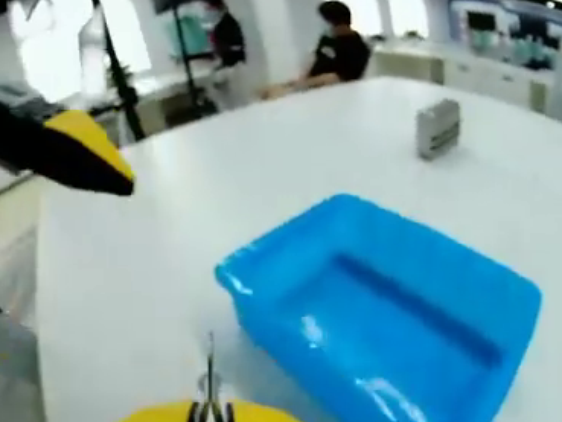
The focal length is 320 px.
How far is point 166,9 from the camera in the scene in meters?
1.572

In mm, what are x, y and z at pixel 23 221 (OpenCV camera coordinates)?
(-2282, 46, 2225)

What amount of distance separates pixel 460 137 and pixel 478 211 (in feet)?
0.823

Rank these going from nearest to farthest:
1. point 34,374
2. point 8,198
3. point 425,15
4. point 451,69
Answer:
point 34,374
point 451,69
point 8,198
point 425,15

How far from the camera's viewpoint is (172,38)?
5.583ft

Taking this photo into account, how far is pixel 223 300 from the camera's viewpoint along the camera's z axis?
0.765 feet

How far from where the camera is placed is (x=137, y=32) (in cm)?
344.4

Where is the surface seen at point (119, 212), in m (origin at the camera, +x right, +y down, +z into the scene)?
(-0.207, -0.001, 0.380)

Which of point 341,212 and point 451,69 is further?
point 451,69

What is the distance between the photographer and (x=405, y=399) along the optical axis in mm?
148

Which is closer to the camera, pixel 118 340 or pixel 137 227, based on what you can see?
pixel 118 340

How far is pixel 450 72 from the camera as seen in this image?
7.272 ft

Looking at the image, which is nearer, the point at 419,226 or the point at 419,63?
the point at 419,226

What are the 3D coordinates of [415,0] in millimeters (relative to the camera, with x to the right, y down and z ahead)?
(2984, -4250, 5170)

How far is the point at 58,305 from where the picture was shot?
23.6 centimetres

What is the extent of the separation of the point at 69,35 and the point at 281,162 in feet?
13.409

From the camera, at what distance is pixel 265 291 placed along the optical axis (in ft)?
0.704

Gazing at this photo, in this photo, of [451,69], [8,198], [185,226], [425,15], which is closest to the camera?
[185,226]

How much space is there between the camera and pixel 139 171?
19.85 inches

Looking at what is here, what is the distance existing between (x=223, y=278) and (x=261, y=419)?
0.333 feet

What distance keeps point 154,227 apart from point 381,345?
0.264 m

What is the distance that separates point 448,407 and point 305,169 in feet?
1.085

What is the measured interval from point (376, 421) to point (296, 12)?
4029mm
